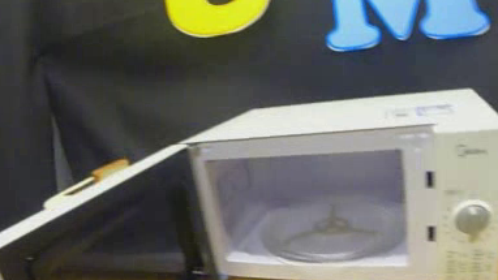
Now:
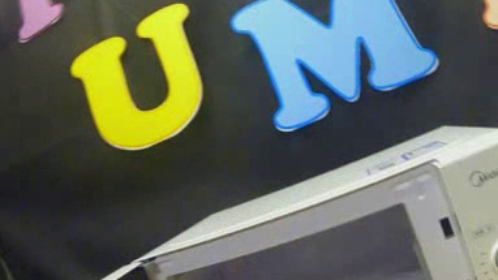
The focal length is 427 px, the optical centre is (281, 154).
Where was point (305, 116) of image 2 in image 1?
[356, 42]
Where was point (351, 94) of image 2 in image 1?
[401, 33]
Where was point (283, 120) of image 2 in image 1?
[335, 40]
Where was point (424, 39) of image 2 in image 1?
[482, 3]
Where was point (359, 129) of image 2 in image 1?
[399, 66]
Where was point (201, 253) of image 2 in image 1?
[236, 147]
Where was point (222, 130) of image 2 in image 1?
[280, 36]
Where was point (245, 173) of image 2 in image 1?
[292, 79]
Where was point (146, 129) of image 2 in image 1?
[212, 21]
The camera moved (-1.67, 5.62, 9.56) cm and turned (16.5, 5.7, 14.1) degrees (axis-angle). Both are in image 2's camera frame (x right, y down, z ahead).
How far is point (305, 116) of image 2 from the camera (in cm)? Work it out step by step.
Same point in image 1: (356, 42)
Lens distortion: too large to triangulate
Depth ~ 80.6 cm
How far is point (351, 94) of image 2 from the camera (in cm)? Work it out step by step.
Same point in image 1: (401, 33)
Lens distortion: too large to triangulate
Depth ~ 79.0 cm
